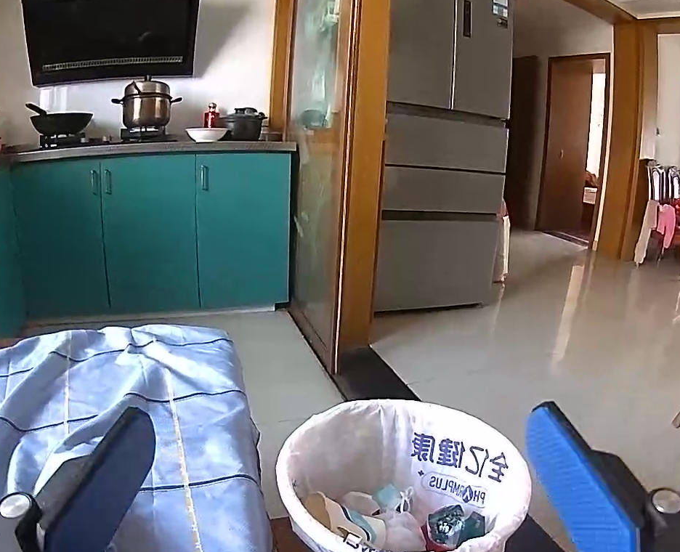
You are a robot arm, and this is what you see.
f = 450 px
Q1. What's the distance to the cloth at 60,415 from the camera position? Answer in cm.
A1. Its depth is about 46.9 cm.

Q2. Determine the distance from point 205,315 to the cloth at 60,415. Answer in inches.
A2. The distance is about 62.8 in.

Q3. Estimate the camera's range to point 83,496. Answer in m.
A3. About 0.076 m from the camera.

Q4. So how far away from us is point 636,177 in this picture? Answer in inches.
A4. About 139.2 in from the camera.

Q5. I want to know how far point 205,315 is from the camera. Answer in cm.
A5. It's about 204.0 cm away.

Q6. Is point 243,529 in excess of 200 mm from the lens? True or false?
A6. true

